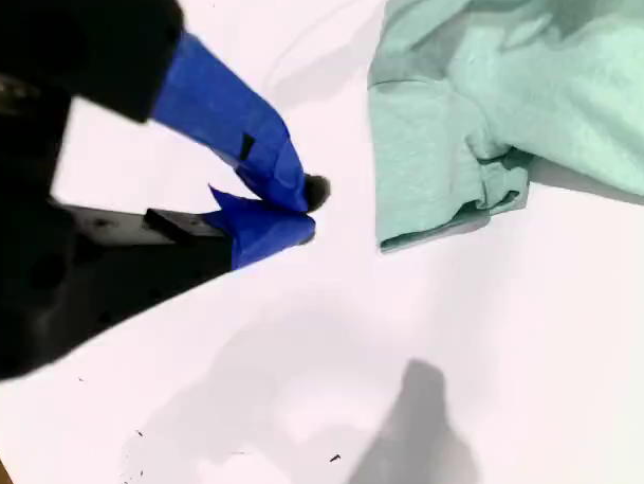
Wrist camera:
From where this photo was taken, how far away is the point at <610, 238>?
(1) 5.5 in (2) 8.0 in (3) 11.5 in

1

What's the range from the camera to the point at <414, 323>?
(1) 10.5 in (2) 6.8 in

2

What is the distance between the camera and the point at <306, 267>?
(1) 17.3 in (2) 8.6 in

2

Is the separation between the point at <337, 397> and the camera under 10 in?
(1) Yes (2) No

1

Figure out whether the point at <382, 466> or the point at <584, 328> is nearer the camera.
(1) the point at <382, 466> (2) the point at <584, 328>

2

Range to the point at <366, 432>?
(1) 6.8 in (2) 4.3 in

1

